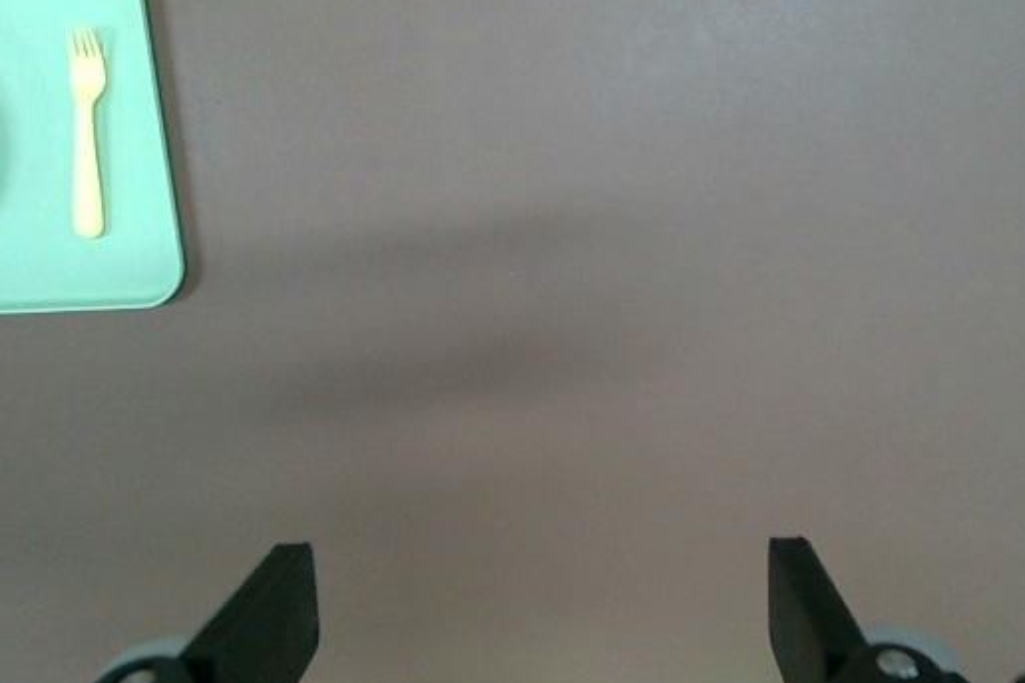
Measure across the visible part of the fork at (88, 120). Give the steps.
True span ≈ 15.7 cm
Edges: (86, 28), (91, 237)
Apparent span = √((91 − 86)² + (237 − 28)²) = 209 px
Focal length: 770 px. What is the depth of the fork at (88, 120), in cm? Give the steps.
Distance = focal length × true span ÷ apparent span = 770 × 15.7 ÷ 209 = 57.8 cm
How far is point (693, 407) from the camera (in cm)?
61.4
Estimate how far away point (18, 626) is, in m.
0.67
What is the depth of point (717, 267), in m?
0.59
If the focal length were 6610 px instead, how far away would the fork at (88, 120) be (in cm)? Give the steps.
Distance = focal length × true span ÷ apparent span = 6610 × 15.7 ÷ 209 = 496.5 cm
